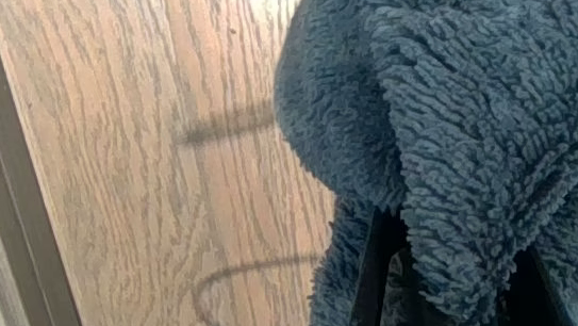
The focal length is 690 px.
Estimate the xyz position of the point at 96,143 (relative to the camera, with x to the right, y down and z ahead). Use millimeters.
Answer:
(-133, -12, 511)

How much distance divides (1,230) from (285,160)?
191mm

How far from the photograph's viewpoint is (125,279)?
1.787 feet

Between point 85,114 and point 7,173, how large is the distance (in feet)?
0.21

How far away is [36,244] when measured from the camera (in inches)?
20.34

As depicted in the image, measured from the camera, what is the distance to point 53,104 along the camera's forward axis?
507 millimetres

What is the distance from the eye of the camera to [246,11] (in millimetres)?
468

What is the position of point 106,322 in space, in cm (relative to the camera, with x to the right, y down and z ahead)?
(-14.1, 12.6, 55.9)

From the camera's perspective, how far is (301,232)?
51.3 centimetres

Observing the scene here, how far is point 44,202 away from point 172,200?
3.73 inches

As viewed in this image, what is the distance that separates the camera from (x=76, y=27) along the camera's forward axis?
487 millimetres

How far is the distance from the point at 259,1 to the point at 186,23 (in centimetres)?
5.1

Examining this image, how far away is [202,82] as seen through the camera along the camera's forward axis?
488mm

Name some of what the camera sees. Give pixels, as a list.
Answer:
- fuzzy grey cloth (511,48)

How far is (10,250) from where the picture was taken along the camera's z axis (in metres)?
0.48
